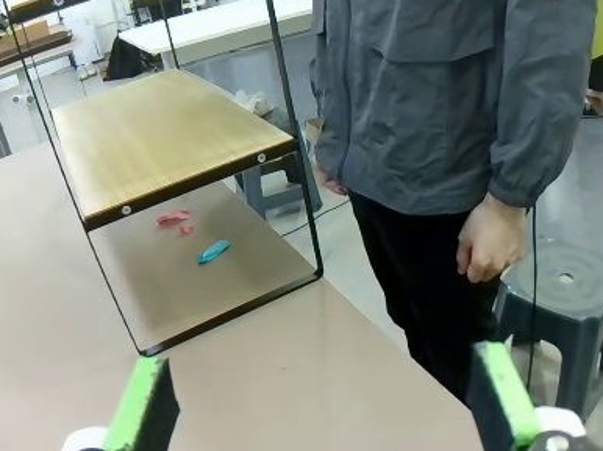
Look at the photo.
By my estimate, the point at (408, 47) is 597mm from the camera.
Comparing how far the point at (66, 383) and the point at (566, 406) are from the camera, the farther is the point at (566, 406).
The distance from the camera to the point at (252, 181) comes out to 2346mm.
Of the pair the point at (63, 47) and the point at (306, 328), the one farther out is the point at (63, 47).
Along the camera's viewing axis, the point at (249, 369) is 496mm out.
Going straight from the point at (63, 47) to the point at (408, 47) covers 2075mm.
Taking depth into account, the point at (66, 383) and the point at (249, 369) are 187mm apart.
